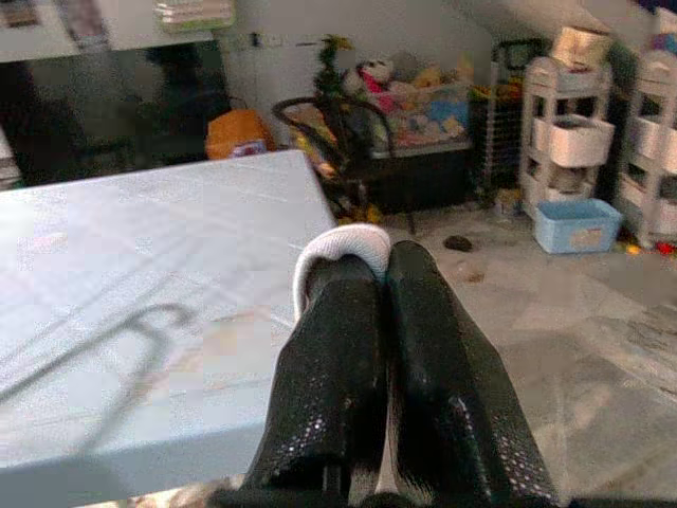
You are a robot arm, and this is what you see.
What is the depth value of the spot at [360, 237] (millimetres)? 86 millimetres
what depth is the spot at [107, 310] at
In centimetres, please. 40.5 centimetres
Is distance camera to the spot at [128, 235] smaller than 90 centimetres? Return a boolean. True
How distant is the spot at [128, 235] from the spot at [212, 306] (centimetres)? 26.8 centimetres
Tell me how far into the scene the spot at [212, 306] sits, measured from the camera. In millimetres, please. 395 millimetres
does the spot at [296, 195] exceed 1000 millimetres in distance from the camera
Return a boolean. False
